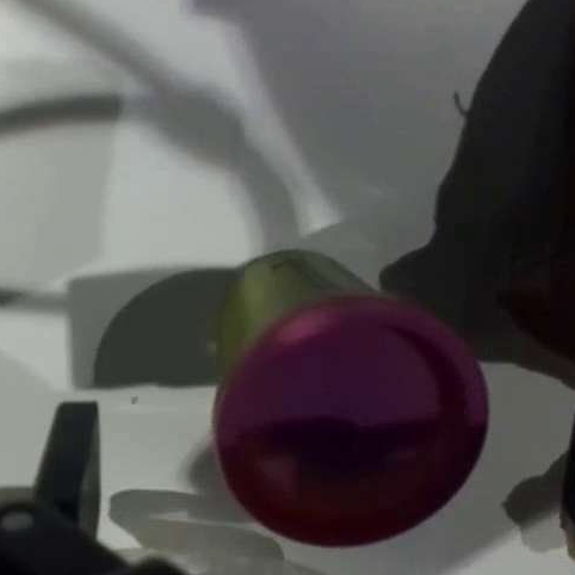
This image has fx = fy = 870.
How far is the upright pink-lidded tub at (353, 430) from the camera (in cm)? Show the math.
True size ≈ 5.1 cm
Edges: (270, 531), (393, 297)
Size in the image = √((393 − 270)² + (531 − 297)²) = 264 px
Depth = focal length × true size ÷ size in the image = 870 × 5.1 ÷ 264 = 16.8 cm
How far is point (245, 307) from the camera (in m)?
0.187
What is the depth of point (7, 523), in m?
0.113
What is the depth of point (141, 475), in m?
0.225
